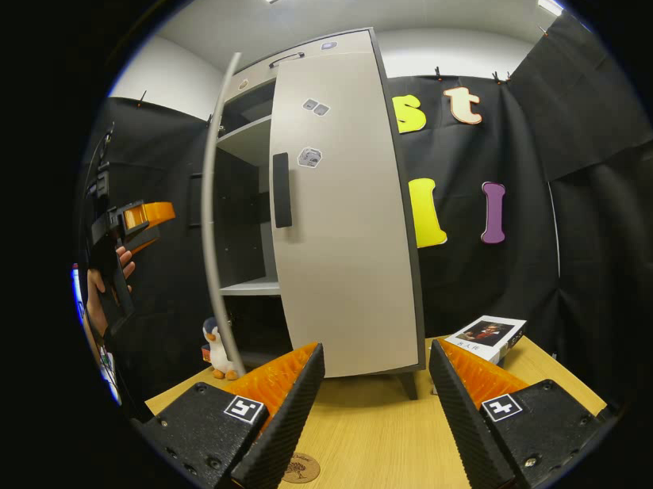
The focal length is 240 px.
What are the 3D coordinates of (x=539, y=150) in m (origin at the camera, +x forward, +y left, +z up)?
(0.622, -0.878, 0.508)

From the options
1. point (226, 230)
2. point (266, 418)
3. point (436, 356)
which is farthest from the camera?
point (226, 230)

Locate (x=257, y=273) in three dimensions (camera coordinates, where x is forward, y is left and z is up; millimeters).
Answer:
(748, 226, -99)

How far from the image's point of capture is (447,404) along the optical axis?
8.3 centimetres

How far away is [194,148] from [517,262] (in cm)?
139.2

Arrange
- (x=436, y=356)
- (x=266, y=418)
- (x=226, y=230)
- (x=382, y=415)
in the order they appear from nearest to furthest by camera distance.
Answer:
(x=266, y=418), (x=436, y=356), (x=382, y=415), (x=226, y=230)

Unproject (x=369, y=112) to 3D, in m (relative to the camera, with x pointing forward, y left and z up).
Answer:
(0.383, -0.066, 0.287)

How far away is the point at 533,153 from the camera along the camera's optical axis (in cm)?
64.9

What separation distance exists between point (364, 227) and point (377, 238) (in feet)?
0.097

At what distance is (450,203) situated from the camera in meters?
0.785

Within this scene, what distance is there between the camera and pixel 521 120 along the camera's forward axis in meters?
0.641

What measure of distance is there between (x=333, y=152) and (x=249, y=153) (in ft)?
1.264

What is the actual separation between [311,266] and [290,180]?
17.4 centimetres

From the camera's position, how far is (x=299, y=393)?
9.2cm

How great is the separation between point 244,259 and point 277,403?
65.4 cm

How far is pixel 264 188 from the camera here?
0.788 m

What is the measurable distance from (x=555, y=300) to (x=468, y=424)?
112.8 cm

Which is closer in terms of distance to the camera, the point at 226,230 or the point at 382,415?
the point at 382,415

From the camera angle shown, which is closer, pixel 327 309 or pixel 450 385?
pixel 450 385

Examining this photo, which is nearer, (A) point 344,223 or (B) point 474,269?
(A) point 344,223

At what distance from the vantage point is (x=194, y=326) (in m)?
0.804

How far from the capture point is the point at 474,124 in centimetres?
73.0

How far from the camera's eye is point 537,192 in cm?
66.5
